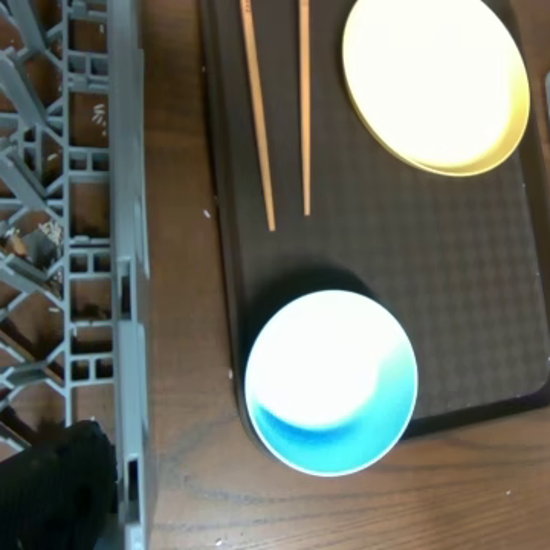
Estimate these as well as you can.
Q1. how much do i slide the jaws over and up or down so they're lined up on the yellow plate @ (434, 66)
Roughly is fine. Say it as you would aloud.
A1. right by eight centimetres, then up by five centimetres

Q2. Would the yellow plate remain out ahead of the end effector after it moves 90 centimetres forward? Yes or no?
A2. no

